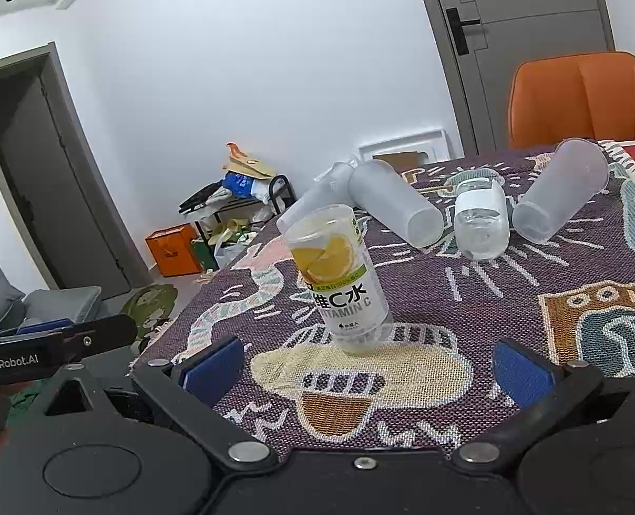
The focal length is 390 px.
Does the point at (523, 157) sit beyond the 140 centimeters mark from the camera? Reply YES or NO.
NO.
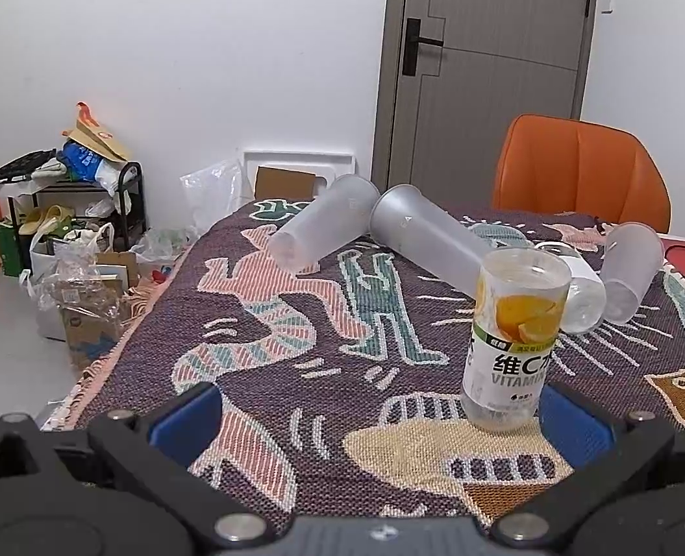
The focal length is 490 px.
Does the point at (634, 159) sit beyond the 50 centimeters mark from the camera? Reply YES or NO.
YES.
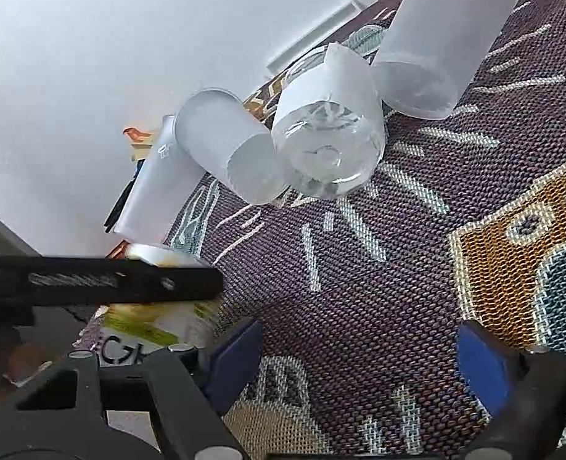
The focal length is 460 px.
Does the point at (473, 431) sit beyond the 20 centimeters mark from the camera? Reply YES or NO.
NO.
